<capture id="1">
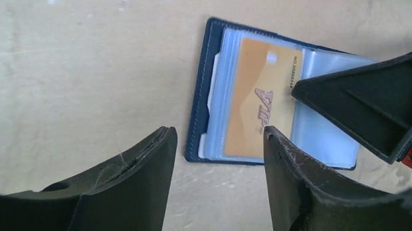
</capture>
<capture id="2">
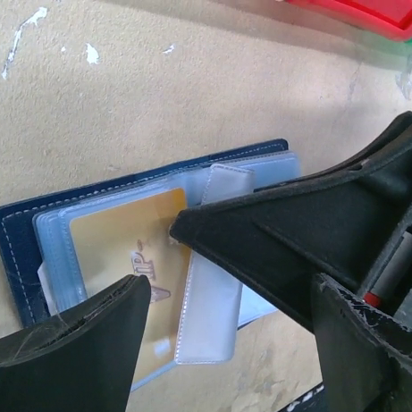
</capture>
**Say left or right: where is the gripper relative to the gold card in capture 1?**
left

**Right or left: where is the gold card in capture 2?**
left

